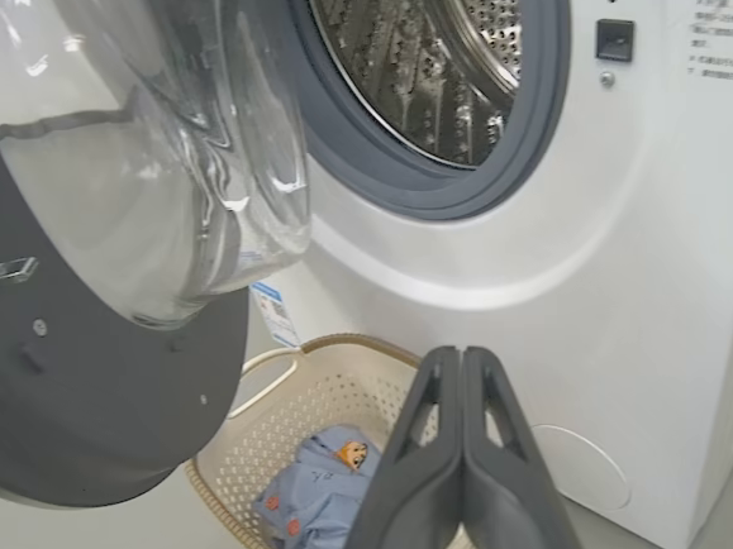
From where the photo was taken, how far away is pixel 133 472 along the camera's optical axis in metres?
0.313

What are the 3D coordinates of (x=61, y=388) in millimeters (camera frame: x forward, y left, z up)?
(269, 121, -46)

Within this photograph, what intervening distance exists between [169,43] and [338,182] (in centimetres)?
28.6

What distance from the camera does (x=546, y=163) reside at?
0.400 m

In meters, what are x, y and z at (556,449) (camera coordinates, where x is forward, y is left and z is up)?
(0.545, -0.167, -0.155)

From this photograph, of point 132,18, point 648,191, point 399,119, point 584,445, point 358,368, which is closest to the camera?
point 132,18

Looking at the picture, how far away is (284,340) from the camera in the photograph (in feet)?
2.780

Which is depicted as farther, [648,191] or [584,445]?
[584,445]

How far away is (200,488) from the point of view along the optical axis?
54.2 cm

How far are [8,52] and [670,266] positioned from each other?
0.335 metres

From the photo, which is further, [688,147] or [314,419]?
[314,419]

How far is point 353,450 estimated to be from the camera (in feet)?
1.999

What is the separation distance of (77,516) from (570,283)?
1.947 feet

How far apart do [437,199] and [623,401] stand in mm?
210

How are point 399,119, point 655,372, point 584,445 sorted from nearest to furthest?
point 655,372, point 584,445, point 399,119

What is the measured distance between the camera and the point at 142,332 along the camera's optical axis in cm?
30.8

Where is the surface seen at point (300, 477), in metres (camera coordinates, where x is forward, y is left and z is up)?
(0.601, 0.059, -0.188)

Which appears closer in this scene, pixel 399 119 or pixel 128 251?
pixel 128 251

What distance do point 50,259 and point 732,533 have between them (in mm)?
583

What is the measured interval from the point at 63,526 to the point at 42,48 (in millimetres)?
615

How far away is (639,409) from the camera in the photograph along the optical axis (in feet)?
1.444

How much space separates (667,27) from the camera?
0.283 m

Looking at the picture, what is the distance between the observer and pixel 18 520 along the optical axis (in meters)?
0.729
